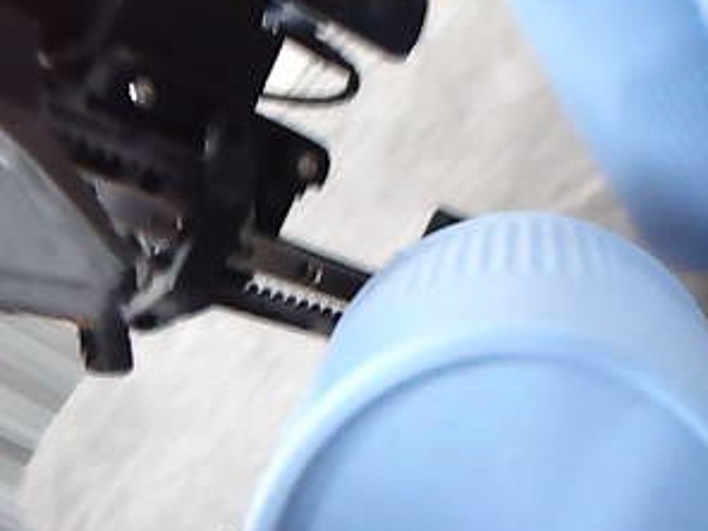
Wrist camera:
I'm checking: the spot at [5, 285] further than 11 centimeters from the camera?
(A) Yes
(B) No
A
